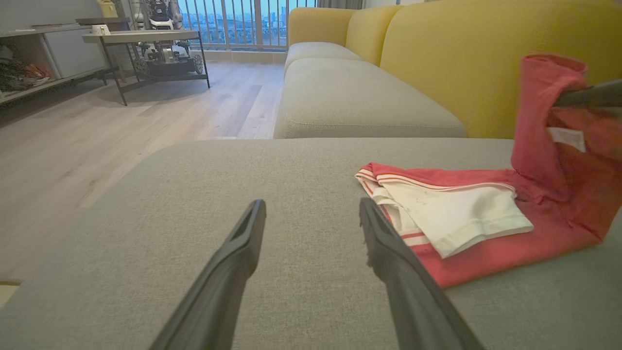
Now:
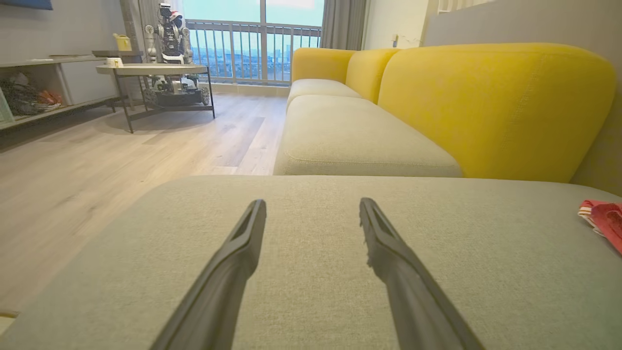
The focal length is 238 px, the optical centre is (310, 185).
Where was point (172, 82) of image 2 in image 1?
[162, 51]
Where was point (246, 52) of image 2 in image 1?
[238, 17]
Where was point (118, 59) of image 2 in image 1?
[104, 26]
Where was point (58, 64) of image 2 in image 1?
[42, 34]
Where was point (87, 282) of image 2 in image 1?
[92, 243]
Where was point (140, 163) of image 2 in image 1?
[137, 135]
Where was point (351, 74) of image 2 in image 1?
[351, 35]
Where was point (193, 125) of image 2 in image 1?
[188, 95]
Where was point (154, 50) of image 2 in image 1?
[141, 16]
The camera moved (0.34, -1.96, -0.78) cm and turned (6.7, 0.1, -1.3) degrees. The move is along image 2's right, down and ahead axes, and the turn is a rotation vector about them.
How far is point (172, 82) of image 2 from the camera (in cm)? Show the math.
Match in image 1: (162, 51)
Lens distortion: small
Without the rotation = (162, 51) rotated by (-6.7, -0.1, 1.3) degrees = (172, 82)
Shift in x = 172 − 172 = 0 px, too small to triangulate
Estimated depth ≈ 254.0 cm
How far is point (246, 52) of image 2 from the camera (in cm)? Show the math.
Match in image 1: (238, 17)
Lens distortion: small
Without the rotation = (238, 17) rotated by (-6.7, -0.1, 1.3) degrees = (246, 54)
Shift in y = 54 − 52 = 2 px, too small to triangulate
Estimated depth ≈ 354.3 cm
